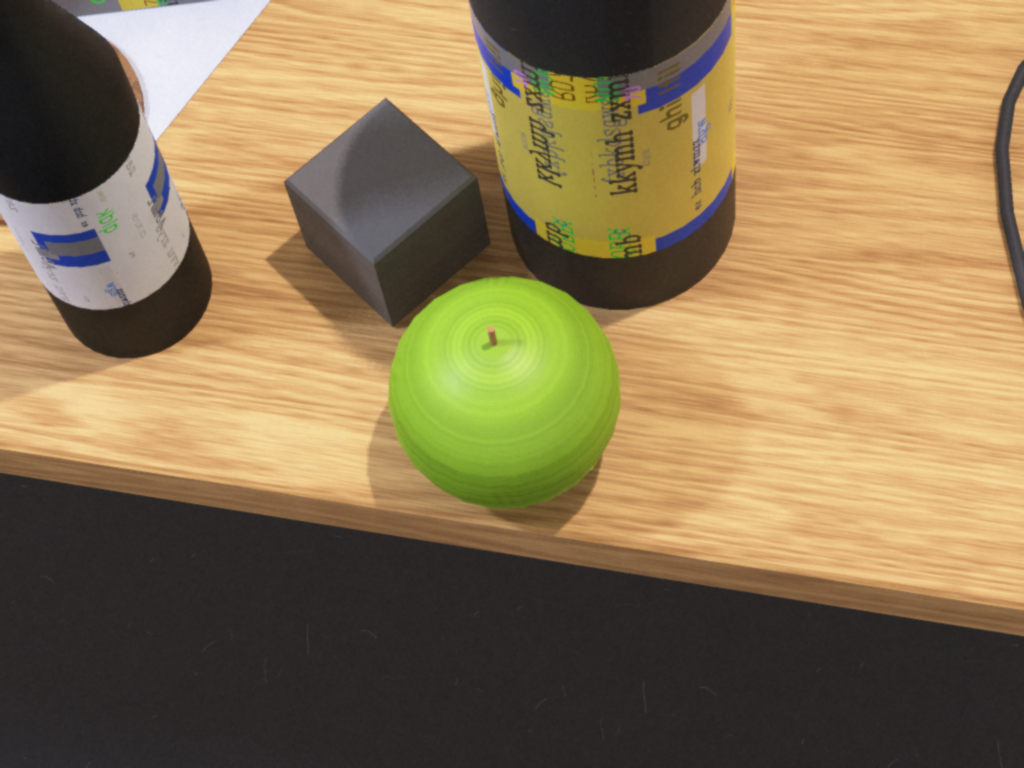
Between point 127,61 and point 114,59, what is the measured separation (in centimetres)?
17.2

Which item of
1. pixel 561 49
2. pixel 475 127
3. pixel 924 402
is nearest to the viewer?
pixel 561 49

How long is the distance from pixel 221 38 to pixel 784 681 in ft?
2.489

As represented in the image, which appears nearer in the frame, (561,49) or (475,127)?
(561,49)

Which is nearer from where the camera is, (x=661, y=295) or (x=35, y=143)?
(x=35, y=143)

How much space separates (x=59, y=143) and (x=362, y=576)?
0.881 metres

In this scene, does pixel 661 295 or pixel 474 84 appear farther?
pixel 474 84

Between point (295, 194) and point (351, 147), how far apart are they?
0.027 m

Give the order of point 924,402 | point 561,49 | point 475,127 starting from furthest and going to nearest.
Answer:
point 475,127 → point 924,402 → point 561,49

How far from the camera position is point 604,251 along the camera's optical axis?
0.786m

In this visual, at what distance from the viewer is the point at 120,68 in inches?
28.58

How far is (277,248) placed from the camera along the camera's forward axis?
2.794 feet

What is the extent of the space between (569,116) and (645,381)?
137 mm

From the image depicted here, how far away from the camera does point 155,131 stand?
881 millimetres

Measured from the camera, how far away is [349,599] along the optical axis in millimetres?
1555

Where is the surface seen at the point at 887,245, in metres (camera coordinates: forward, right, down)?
(0.827, 0.143, -0.053)

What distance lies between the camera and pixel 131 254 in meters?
0.775

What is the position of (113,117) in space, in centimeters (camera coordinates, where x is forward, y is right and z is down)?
(71.9, -13.2, -8.8)

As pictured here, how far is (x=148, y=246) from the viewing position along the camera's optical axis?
0.779 metres

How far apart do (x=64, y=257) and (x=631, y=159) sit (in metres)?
0.203

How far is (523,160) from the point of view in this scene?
75.4cm

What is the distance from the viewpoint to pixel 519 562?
5.104ft

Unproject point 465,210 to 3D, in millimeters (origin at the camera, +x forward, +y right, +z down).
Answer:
(809, -17, -64)
